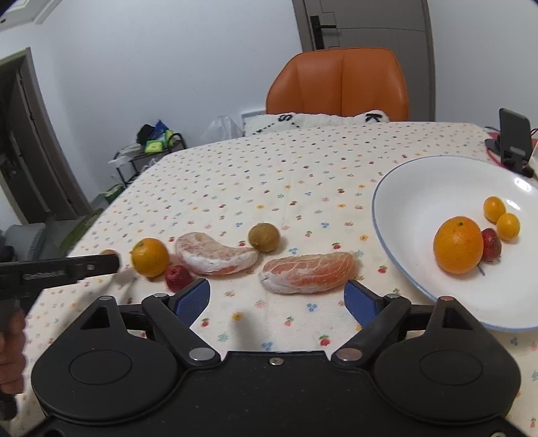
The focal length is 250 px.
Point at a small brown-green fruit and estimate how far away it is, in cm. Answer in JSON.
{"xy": [264, 237], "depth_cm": 21.0}
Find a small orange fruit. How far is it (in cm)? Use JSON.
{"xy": [458, 241], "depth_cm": 13.7}
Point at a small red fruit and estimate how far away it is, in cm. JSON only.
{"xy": [178, 276], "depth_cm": 19.3}
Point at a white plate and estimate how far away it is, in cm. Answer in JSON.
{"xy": [424, 192], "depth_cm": 21.4}
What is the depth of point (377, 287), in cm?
16.9
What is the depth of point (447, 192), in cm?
21.1
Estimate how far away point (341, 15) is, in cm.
110.9
